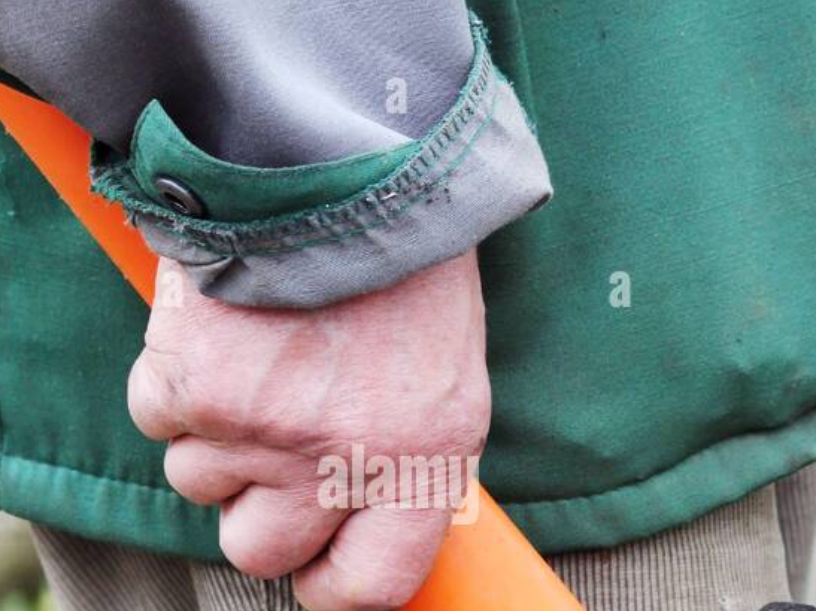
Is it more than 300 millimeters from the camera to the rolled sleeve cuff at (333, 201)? yep
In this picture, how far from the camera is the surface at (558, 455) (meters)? roughly 0.843 meters
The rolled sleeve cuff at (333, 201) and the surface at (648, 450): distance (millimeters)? roughly 134 millimeters
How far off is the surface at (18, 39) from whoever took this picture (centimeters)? roughly 75.9 centimeters
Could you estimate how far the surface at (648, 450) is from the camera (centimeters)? roughly 84.3 centimeters
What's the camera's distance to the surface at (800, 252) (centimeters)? roughly 85.7 centimeters
